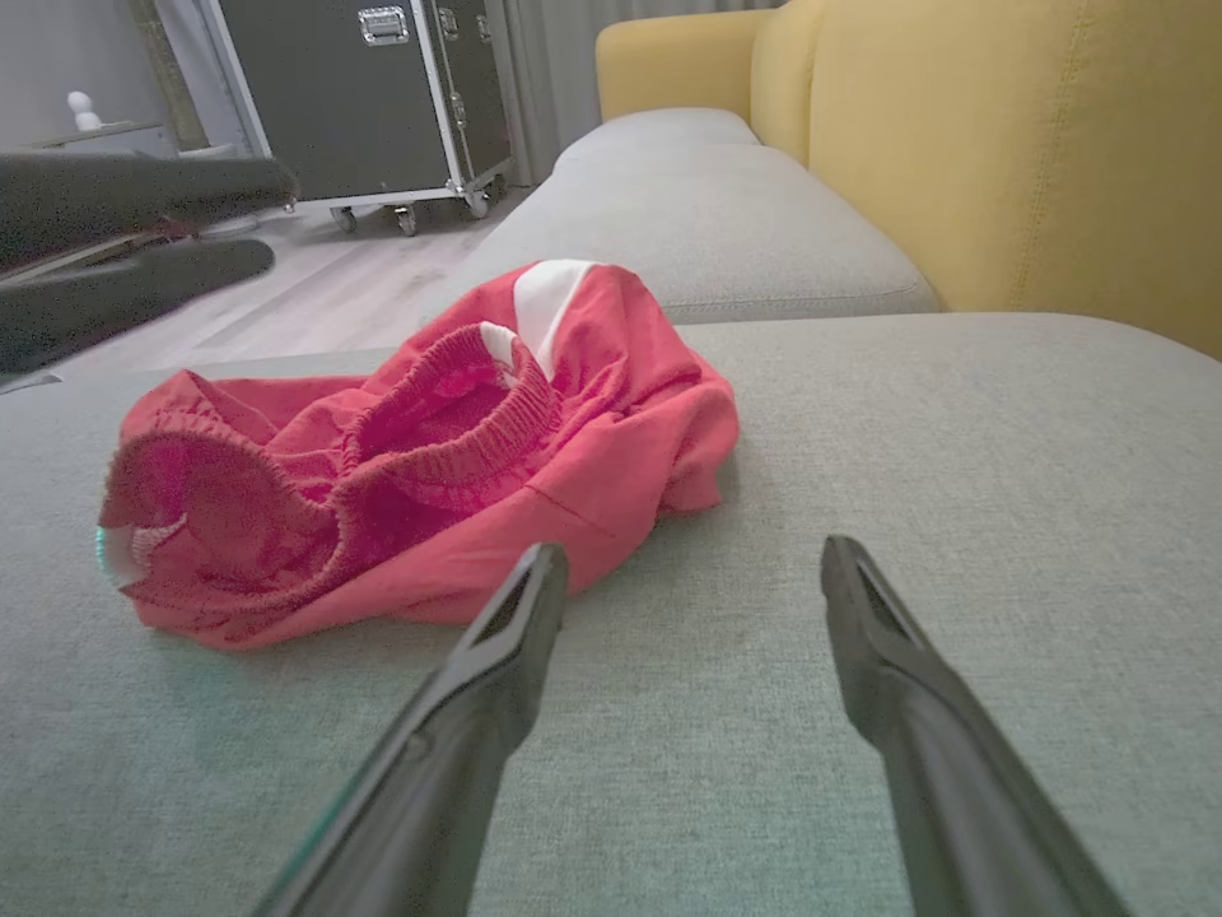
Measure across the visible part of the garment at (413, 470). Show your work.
True size ≈ 21.2 cm
Opposite edges: (105, 566), (720, 375)
Size in pixels = √((720 - 105)² + (566 - 375)²) = 644 px
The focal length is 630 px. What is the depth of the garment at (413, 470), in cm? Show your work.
Depth = focal length × true size / size in pixels = 630 × 21.2 / 644 = 20.7 cm
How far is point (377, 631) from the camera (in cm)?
21.3
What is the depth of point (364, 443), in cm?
21.9
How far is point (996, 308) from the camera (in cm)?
61.0
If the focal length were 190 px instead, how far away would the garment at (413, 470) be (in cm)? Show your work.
Depth = focal length × true size / size in pixels = 190 × 21.2 / 644 = 6.3 cm
